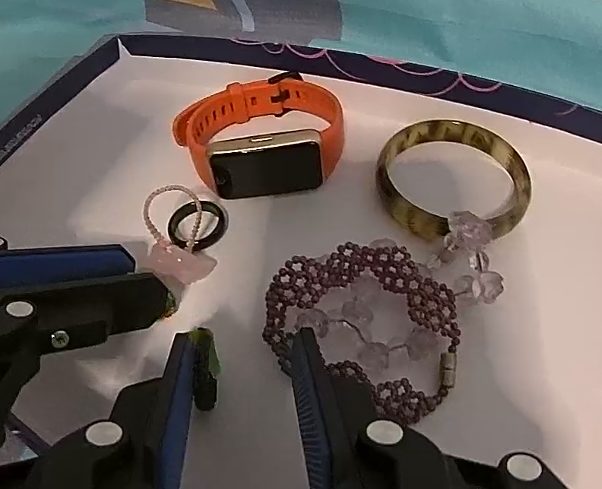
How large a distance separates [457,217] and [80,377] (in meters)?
0.135

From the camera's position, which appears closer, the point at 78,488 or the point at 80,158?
the point at 78,488

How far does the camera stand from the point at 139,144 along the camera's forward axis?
21.0 centimetres

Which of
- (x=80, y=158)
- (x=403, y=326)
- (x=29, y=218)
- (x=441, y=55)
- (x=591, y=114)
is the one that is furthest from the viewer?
(x=441, y=55)

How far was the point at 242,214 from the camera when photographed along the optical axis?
0.176m

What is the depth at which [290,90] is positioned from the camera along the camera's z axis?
0.205 m

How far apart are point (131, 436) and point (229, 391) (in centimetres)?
5.8

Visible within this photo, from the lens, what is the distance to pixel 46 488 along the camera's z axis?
0.192 feet

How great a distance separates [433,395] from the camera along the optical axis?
126 millimetres

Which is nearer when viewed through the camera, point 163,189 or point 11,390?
point 11,390

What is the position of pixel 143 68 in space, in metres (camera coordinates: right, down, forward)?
(-0.088, -0.101, 0.241)

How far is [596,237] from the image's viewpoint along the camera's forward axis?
15.4 cm

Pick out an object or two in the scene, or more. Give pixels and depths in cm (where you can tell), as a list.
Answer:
- tray [581,391]: 12.1 cm
- watch [261,155]: 16.5 cm
- purple bracelet [360,307]

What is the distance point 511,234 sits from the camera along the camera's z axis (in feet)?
0.521

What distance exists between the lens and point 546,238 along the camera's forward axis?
0.156 meters

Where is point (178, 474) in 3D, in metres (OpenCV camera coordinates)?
(-0.022, 0.043, 0.078)

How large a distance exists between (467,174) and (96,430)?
0.524 feet

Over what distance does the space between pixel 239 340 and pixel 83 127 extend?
15.1 centimetres
